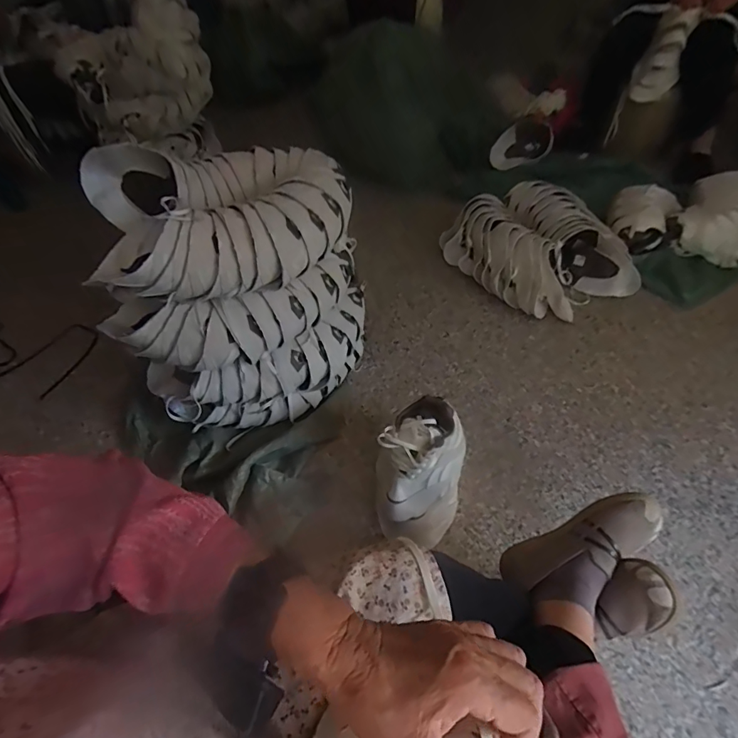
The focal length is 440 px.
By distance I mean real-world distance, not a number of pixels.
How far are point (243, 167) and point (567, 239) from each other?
0.88m

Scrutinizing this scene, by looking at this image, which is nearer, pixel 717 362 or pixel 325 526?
pixel 325 526

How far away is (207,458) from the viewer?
92.5 cm

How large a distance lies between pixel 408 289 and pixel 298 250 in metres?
0.61

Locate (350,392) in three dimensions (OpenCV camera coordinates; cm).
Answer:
(-4.5, 5.4, 103.4)

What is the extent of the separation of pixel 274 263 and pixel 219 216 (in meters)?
0.11

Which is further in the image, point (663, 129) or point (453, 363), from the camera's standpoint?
point (663, 129)

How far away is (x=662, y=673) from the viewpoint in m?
0.69

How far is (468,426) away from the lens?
963 mm

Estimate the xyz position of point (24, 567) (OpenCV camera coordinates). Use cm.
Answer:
(-19.7, 11.3, 24.5)

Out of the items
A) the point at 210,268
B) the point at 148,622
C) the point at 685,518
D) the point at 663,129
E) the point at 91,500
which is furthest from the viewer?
the point at 663,129

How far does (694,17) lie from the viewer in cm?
131.2

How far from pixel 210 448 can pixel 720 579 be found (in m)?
0.97

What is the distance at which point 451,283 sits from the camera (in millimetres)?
1268

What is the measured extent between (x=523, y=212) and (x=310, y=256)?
0.85m

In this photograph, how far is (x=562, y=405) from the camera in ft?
3.25

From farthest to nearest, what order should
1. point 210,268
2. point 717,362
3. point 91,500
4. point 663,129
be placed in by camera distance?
point 663,129 > point 717,362 > point 210,268 > point 91,500

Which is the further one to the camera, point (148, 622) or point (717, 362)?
point (717, 362)

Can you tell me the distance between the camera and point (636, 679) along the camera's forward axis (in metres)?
0.68

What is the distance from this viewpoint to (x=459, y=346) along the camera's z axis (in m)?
1.12

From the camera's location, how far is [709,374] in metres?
1.04

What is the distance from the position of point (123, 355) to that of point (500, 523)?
1.06 m

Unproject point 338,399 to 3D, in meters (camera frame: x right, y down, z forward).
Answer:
(-0.071, 0.069, 1.016)
